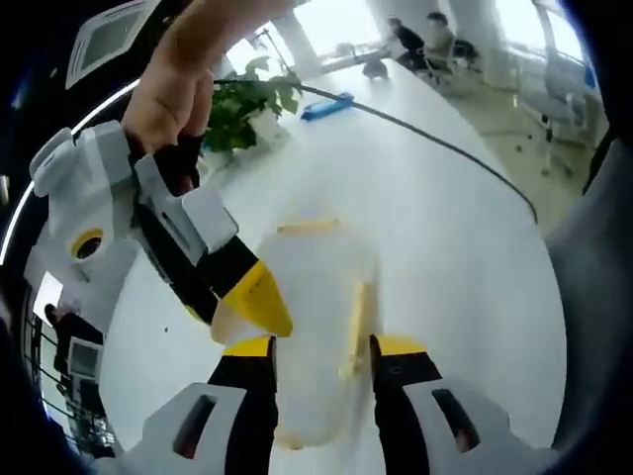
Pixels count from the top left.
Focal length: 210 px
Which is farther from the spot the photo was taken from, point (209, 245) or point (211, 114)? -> Point (211, 114)
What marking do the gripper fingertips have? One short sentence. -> The black gripper fingers have solid yellow tips.
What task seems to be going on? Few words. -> Handling a clear plastic container with grippers
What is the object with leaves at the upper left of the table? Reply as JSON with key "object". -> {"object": "potted plant"}
